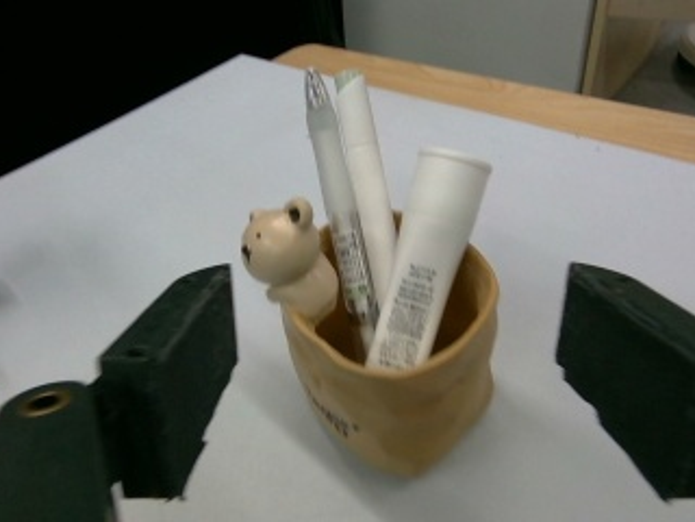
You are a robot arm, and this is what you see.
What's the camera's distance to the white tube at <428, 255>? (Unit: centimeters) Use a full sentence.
In camera coordinates, the white tube at <428, 255> has a depth of 14.9 cm.
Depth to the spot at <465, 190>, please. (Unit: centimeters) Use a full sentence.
Along the camera's viewing axis, the spot at <465, 190> is 14.8 cm out.
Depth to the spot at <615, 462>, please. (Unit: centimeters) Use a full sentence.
The spot at <615, 462> appears at a camera distance of 17.9 cm.
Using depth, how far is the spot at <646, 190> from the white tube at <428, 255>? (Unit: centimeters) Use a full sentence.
The 3D distance between the spot at <646, 190> and the white tube at <428, 255> comes to 20.9 cm.
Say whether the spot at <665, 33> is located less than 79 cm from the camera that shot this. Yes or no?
no
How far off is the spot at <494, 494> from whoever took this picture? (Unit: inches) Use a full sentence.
From the viewpoint of this photo, the spot at <494, 494> is 7.0 in away.
